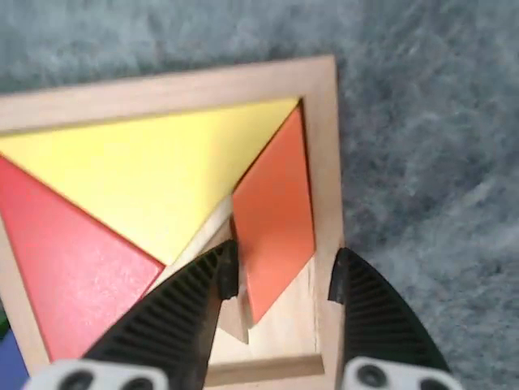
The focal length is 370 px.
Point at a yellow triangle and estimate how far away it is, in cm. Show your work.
Pixel: (155, 183)
Edges: (147, 117), (166, 264)
Size in pixels = sqrt((166 - 147)^2 + (264 - 117)^2) = 148 px
True size: about 5.2 cm
Distance = focal length * true size / size in pixels = 370 * 5.2 / 148 = 13.0 cm
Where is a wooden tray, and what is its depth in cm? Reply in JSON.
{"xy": [326, 122], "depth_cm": 11.4}
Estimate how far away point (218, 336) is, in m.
0.148
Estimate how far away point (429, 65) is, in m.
0.114
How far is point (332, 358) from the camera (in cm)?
14.1
